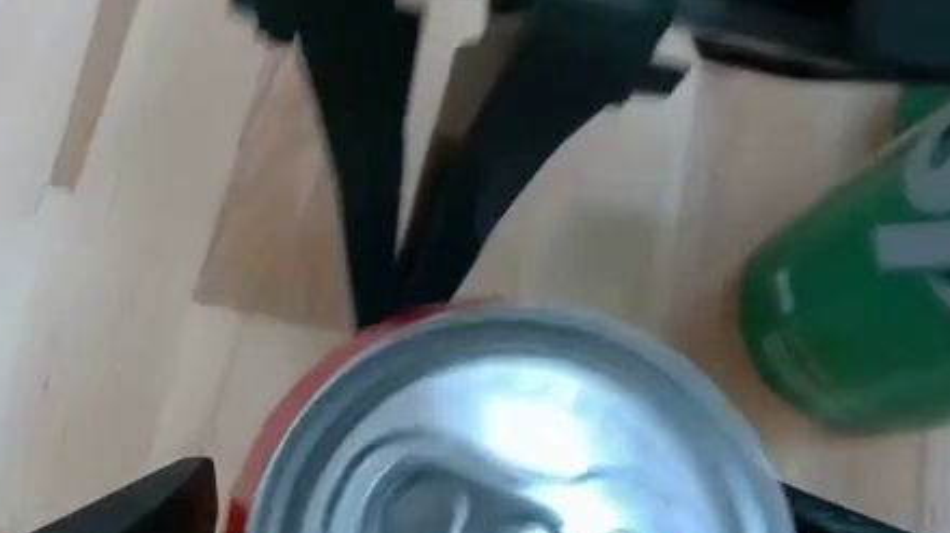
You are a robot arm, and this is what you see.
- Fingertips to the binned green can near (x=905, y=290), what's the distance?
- roughly 9.9 cm
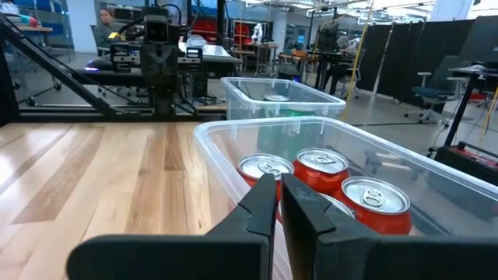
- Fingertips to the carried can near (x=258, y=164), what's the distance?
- roughly 13.3 cm
